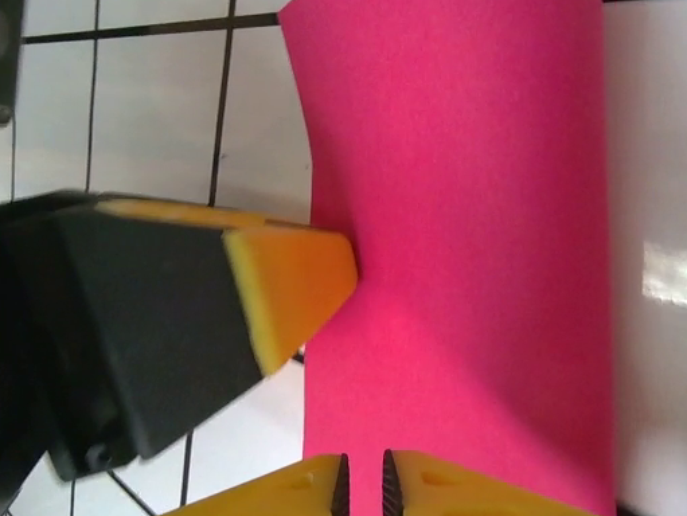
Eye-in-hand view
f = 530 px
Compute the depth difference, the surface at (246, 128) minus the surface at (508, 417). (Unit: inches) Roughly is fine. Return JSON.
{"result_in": 3}
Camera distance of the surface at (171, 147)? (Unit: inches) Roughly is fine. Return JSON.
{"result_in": 8}
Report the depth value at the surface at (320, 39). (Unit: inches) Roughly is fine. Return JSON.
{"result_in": 6}
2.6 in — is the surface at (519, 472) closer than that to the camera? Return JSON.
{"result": false}
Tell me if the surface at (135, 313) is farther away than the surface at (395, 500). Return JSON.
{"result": true}
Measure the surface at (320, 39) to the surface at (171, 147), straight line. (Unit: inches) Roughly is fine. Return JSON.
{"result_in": 3}
